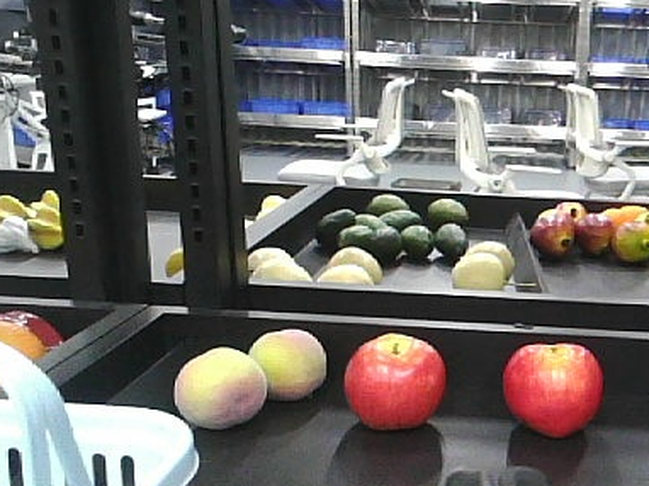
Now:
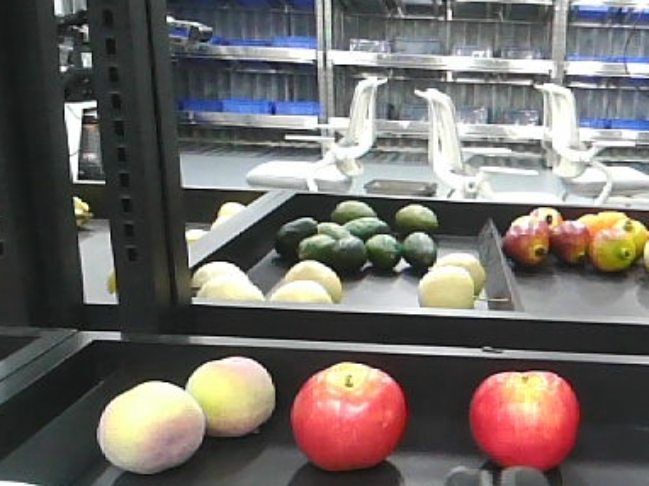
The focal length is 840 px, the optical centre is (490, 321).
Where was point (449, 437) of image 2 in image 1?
[483, 403]
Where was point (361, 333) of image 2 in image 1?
[402, 311]
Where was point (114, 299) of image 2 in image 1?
[177, 279]
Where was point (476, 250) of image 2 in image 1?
[504, 241]
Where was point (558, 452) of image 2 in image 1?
[583, 415]
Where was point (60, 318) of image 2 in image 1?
[130, 295]
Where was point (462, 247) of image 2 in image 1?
[491, 238]
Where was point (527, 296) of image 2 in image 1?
[553, 283]
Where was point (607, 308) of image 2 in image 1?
[629, 294]
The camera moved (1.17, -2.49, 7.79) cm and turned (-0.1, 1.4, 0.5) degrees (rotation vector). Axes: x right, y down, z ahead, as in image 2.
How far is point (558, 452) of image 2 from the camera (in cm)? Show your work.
Match in image 1: (583, 415)
Lens distortion: small
With the camera's turn undone = (583, 415) rotated by (0.1, -1.4, -0.5) degrees = (563, 413)
Parallax in y = 413 - 452 = -39 px
Pixels from centre = 413 - 321 = 92 px
Depth = (focal length * move down - pixels from centre * move ahead) / parallax = (840 * (-2.49) - 92 * 7.79) / (-39) = (-2091.6 - 716.68) / (-39) = -2808.28 / (-39) = 72.0 cm
